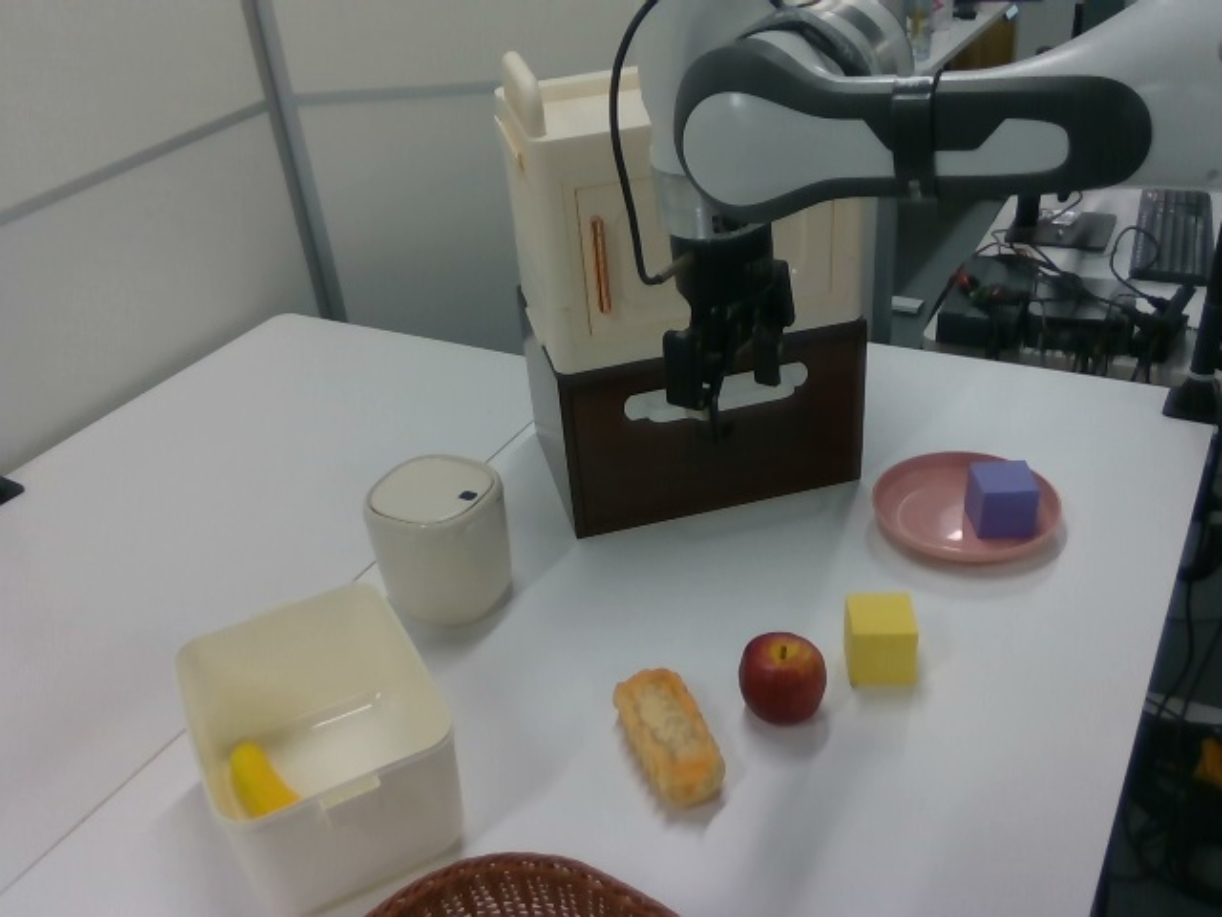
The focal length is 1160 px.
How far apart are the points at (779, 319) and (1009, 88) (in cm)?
36.9
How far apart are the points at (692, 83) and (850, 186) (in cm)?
11.0
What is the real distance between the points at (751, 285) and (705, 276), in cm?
3.4
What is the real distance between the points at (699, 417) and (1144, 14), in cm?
41.0
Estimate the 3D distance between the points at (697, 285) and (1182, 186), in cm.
33.2
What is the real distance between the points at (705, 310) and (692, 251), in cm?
4.5
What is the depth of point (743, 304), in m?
0.881
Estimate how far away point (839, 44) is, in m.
0.675
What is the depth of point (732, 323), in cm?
86.8
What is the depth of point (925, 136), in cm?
61.0
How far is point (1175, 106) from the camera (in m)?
0.571
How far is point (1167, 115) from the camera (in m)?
0.573
